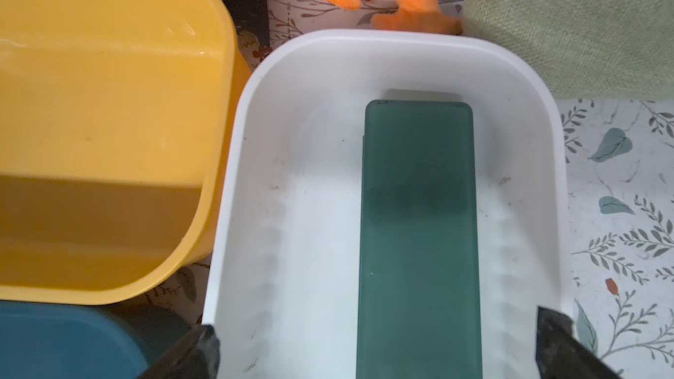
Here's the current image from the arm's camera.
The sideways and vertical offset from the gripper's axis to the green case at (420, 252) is 0.9 in to the right and 1.4 in down.
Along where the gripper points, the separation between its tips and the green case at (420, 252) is 3.0 in.
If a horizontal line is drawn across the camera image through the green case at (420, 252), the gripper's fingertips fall below it.
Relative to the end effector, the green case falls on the right.
